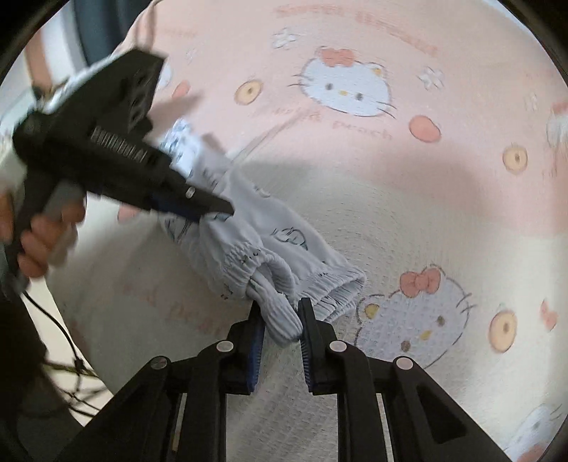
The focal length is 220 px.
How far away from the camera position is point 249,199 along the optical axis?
0.173 metres

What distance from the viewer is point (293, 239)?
0.501 feet

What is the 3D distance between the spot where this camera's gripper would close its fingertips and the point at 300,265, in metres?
0.028

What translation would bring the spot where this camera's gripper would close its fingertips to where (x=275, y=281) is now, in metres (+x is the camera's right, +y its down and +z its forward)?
(-0.005, -0.014, 0.003)

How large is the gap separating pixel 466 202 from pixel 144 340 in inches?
18.10

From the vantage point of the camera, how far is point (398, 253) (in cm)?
21.4

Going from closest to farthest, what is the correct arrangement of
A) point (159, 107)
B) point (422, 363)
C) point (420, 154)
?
point (422, 363) < point (420, 154) < point (159, 107)

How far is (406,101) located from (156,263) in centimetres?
47.0

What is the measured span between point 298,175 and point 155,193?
20.1cm

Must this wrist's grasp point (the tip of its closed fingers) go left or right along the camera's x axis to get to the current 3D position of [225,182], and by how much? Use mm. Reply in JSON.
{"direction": "left", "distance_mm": 52}

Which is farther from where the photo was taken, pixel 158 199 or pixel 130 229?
pixel 130 229

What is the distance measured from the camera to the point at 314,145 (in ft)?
1.032

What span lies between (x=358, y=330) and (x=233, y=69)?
1.676 ft

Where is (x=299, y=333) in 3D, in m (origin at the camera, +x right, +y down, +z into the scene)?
(0.008, 0.043, 0.100)

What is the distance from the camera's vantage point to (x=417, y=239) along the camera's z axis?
0.221 meters

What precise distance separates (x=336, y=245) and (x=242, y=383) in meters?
0.179

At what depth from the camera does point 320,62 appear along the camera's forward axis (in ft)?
0.984

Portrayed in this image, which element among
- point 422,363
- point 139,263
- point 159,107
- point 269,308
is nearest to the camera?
point 269,308

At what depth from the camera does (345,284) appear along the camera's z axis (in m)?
0.137

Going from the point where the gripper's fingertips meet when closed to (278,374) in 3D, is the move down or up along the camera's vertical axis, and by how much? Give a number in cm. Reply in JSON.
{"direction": "down", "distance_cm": 7.2}

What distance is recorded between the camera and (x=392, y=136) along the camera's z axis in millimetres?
312

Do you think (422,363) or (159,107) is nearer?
(422,363)

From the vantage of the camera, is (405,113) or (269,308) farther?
(405,113)

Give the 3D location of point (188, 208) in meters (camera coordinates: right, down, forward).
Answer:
(-0.064, -0.025, 0.138)

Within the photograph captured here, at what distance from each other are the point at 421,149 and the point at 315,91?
21.7cm

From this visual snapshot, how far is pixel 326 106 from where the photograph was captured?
0.331 m

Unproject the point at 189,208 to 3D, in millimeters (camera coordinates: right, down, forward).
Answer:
(-63, -25, 138)
